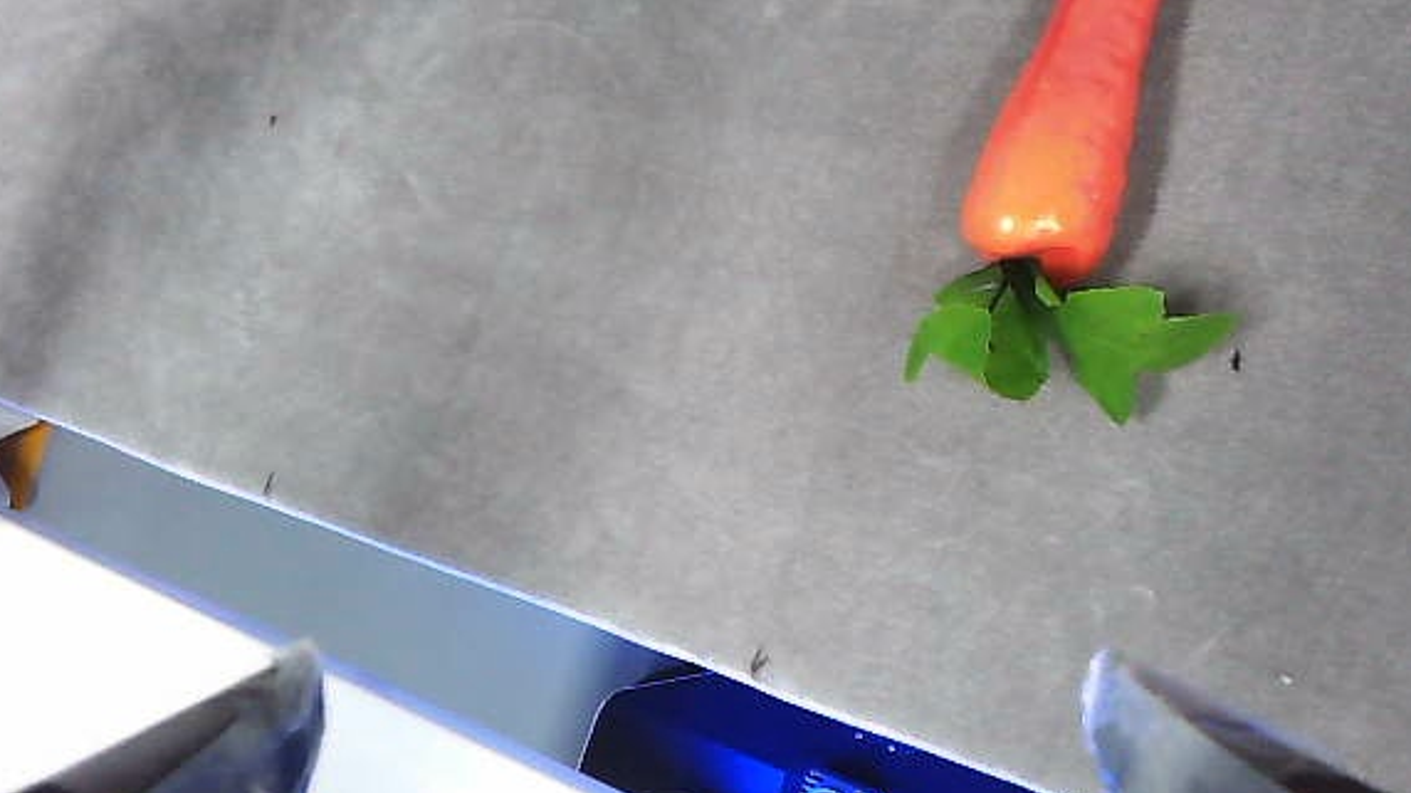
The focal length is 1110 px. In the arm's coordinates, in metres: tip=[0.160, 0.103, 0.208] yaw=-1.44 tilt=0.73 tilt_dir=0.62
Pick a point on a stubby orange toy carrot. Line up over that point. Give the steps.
Stubby orange toy carrot: at (1044, 201)
Where the gripper would land: (983, 731)
Error right in the picture ≈ 0.030 m
Error up in the picture ≈ 0.136 m
Picture right, in the arm's axes = (cos(yaw), sin(yaw)) = (cos(-1.44), sin(-1.44)) = (0.130, -0.991)
Picture up, in the arm's axes = (-sin(yaw), cos(yaw)) = (0.991, 0.130)
Move = error right * picture right + error up * picture up = 0.030 * (0.130, -0.991) + 0.136 * (0.991, 0.130) = (0.139, -0.012) m
Goal = tip + move = (0.160, 0.103) + (0.139, -0.012) = (0.299, 0.091) m
Length of the move = sqrt(0.139^2 + (-0.012)^2) = 0.140 m
Lined up to begin with (within 0.02 m)? 0.140 >= 0.02, so no
